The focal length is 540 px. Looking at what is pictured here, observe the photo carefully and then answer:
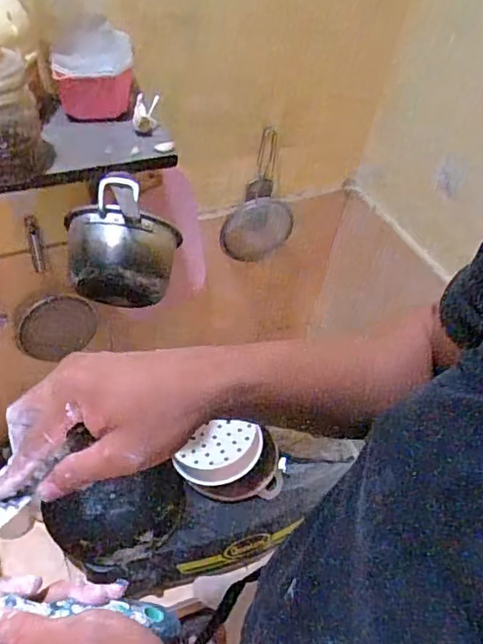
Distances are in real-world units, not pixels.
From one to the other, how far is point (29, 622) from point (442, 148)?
0.944 meters

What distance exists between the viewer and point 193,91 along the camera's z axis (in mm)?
870

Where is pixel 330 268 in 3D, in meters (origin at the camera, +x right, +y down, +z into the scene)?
(0.187, -0.108, 1.254)

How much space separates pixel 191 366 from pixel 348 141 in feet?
2.826

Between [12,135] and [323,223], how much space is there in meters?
0.675

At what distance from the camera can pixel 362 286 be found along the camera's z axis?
1.275 meters

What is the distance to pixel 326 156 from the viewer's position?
1.096 metres

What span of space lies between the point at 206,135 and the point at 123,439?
77.0cm

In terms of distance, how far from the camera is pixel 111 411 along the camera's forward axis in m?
0.281

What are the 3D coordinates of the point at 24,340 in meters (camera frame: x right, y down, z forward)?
(-0.448, 0.038, 1.071)

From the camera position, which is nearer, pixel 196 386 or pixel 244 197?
pixel 196 386

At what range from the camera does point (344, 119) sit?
1.031m

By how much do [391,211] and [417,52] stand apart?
0.255 metres

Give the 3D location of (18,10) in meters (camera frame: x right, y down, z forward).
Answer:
(-0.276, -0.373, 0.693)

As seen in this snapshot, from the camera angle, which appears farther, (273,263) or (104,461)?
(273,263)

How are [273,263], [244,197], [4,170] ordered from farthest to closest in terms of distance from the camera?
[273,263], [244,197], [4,170]

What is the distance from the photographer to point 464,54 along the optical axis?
0.851 meters

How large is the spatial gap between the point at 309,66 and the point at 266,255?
39.9 centimetres

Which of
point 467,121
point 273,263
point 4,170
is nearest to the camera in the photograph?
point 4,170

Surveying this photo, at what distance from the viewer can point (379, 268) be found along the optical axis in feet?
4.126

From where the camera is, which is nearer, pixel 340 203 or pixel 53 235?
pixel 53 235

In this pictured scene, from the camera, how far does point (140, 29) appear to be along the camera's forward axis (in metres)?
0.809

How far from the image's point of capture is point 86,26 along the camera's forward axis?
0.721 metres
